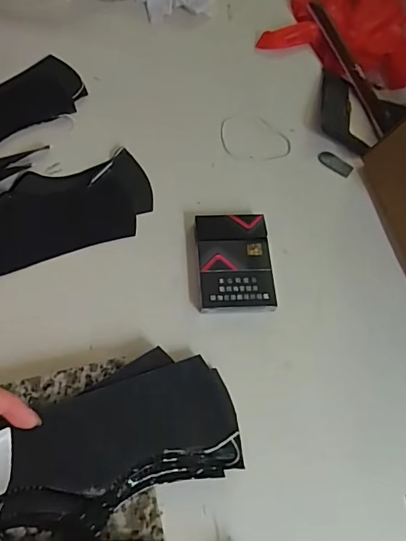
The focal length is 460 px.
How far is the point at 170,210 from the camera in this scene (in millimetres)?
442

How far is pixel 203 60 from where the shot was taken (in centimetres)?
54.0

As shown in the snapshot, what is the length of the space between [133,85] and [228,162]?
0.149m

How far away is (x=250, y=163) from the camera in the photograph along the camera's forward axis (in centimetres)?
47.7

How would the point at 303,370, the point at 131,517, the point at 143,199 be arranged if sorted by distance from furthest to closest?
the point at 143,199 > the point at 303,370 > the point at 131,517

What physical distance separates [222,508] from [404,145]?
0.346m

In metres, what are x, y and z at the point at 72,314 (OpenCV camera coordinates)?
(-0.112, 0.037, 0.394)

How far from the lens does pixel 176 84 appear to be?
50.8 cm

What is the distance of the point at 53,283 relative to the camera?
40.1cm

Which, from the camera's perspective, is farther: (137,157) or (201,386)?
(137,157)

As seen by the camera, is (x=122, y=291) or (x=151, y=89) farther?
(x=151, y=89)

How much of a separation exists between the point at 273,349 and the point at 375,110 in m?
0.357

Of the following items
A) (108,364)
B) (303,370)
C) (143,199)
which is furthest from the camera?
(143,199)

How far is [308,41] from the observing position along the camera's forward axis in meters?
0.557

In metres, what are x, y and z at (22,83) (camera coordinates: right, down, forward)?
(-0.202, -0.209, 0.499)

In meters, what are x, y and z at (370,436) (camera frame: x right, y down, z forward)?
(0.136, 0.135, 0.387)

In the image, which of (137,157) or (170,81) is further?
(170,81)

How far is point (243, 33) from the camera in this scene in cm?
57.2

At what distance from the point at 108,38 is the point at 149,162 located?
0.183 metres

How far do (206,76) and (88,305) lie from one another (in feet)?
0.979

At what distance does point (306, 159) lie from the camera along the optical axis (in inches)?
19.42

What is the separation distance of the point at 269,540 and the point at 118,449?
128 mm

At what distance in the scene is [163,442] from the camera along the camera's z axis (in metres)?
0.334
